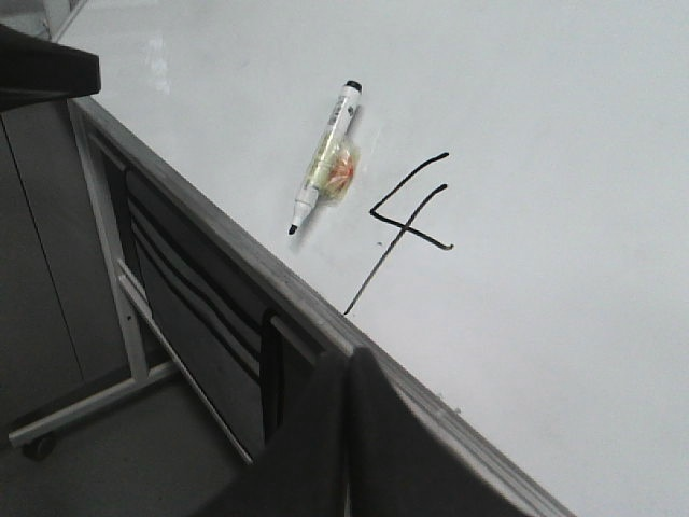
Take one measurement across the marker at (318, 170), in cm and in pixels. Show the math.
True size ~ 12.7 cm
Edges: (292, 233), (356, 82)
Apparent size = sqrt((356 - 292)**2 + (233 - 82)**2) = 164 px
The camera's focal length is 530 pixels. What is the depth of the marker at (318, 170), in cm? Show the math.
Depth = focal length * true size / apparent size = 530 * 12.7 / 164 = 41.0 cm
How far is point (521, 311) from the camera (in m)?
0.30
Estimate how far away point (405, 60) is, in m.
0.42
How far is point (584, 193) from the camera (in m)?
0.30
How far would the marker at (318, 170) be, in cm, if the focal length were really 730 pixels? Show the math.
Depth = focal length * true size / apparent size = 730 * 12.7 / 164 = 56.5 cm
